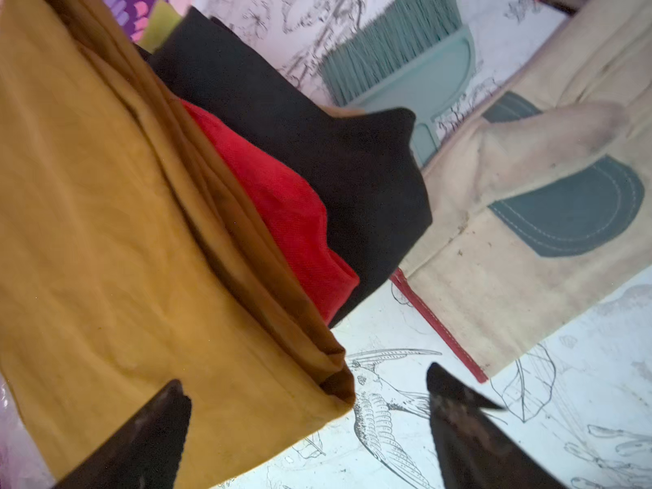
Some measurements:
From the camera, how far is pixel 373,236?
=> about 17.3 cm
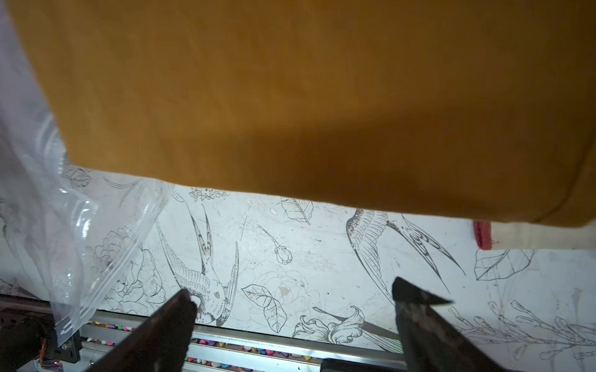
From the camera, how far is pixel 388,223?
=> about 21.0 cm
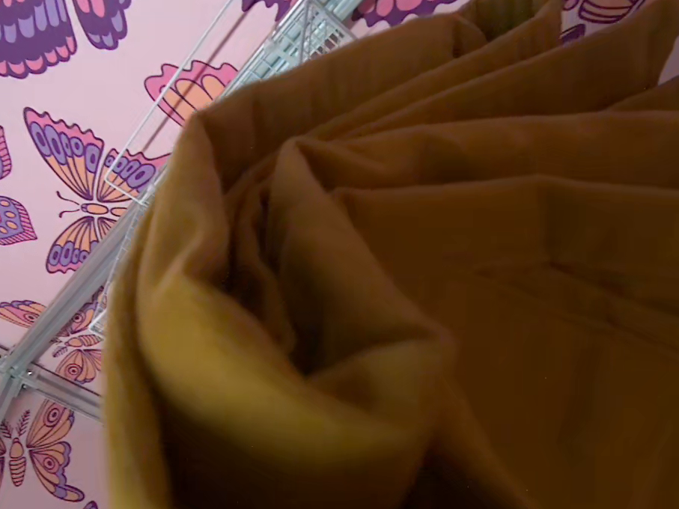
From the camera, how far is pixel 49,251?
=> about 61.2 cm
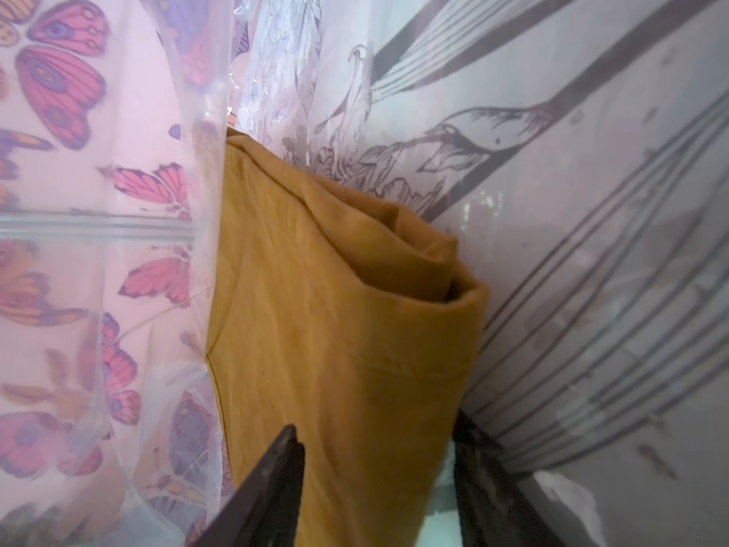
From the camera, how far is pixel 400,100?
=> about 11.8 cm
